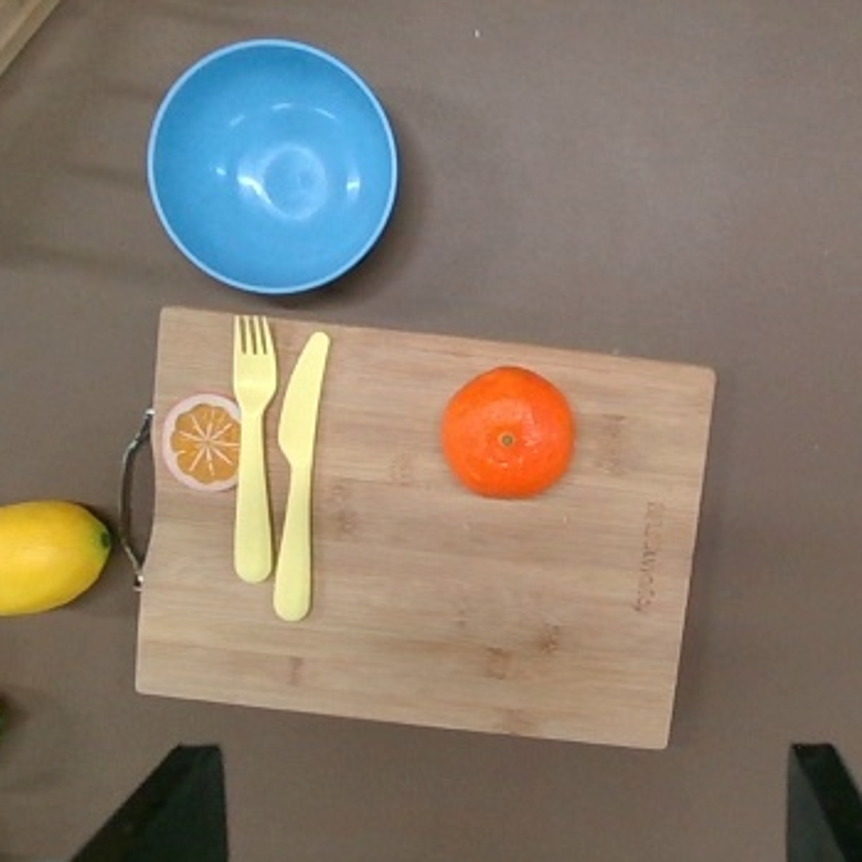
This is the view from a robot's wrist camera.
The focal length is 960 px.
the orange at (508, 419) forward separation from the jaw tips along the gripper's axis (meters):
0.352
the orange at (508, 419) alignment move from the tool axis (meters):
0.023 to the left, 0.024 up
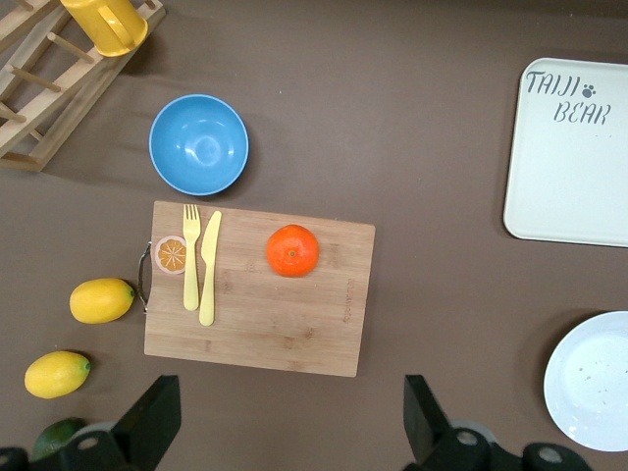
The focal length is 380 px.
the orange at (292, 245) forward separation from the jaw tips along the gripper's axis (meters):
0.351
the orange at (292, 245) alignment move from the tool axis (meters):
0.023 to the left, 0.024 up
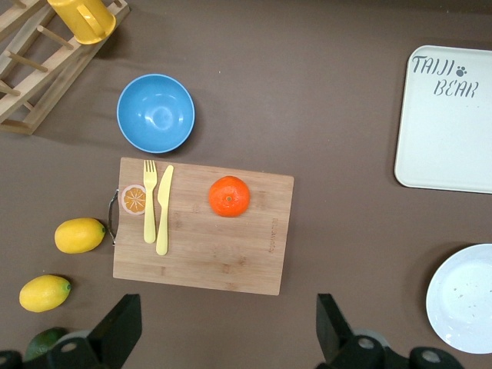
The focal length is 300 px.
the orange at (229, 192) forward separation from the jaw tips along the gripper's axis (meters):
0.351
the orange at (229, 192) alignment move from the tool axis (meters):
0.023 to the left, 0.024 up
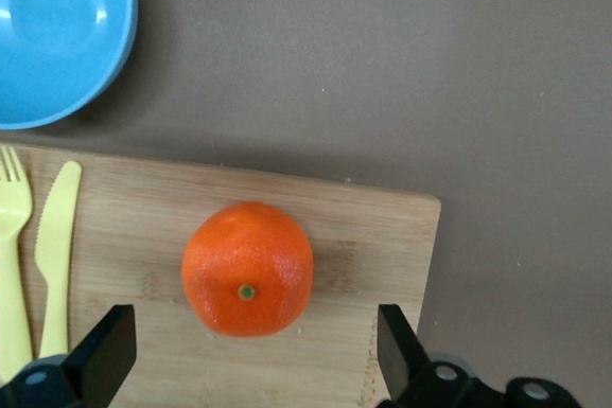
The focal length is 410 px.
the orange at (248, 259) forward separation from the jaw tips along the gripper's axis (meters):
0.045
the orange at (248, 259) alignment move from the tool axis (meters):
0.007 to the left, 0.007 up
